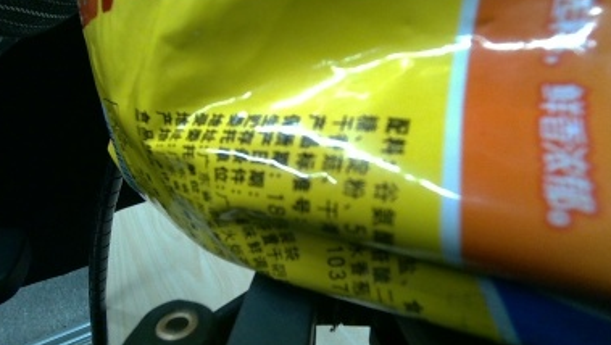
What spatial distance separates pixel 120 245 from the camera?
0.31 meters

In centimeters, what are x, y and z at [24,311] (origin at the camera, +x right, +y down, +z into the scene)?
(-90.7, 45.1, 109.2)

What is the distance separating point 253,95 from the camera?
0.06 m

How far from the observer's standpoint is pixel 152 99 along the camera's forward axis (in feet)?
0.20

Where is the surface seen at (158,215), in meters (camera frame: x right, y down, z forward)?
(-0.150, 0.044, 0.352)

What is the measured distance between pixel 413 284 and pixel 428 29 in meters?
0.04

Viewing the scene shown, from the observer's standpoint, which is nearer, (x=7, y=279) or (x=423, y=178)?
(x=423, y=178)

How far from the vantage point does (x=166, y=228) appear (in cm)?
33.3

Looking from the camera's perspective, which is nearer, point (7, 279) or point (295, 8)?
point (295, 8)

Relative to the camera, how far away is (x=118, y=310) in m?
0.25

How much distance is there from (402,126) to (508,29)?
0.02 meters

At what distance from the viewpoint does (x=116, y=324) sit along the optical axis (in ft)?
0.78

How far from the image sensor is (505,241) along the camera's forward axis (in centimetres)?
4.5

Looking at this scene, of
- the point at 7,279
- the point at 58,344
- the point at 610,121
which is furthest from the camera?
the point at 58,344

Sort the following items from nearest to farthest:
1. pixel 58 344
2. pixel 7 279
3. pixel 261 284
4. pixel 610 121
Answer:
1. pixel 610 121
2. pixel 261 284
3. pixel 7 279
4. pixel 58 344

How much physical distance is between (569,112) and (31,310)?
57.81 inches

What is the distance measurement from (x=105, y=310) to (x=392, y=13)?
11.04 inches

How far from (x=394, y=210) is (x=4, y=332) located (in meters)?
1.43

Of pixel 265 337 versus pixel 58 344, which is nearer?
pixel 265 337

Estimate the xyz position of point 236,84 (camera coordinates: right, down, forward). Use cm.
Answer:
(-1.2, -1.5, 6.1)

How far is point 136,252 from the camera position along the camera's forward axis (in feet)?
1.00

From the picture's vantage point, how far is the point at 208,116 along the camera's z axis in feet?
0.20
